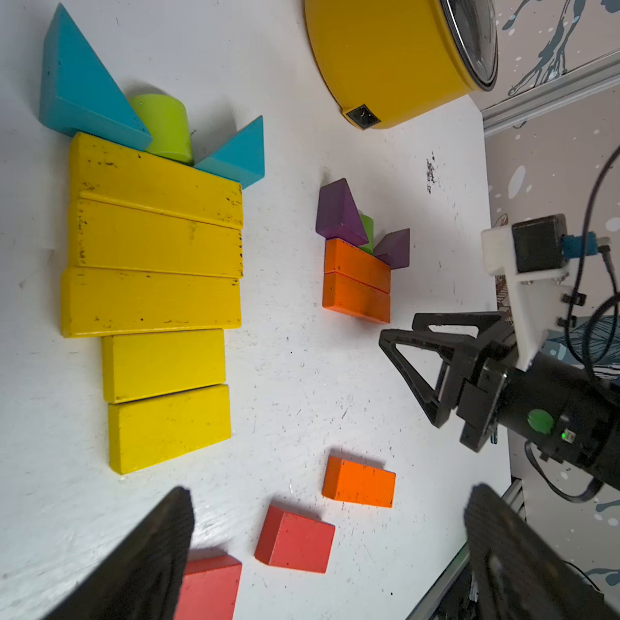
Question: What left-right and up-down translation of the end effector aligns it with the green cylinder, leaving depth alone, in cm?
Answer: left by 9.0 cm / up by 8.1 cm

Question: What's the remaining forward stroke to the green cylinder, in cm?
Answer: 14.8 cm

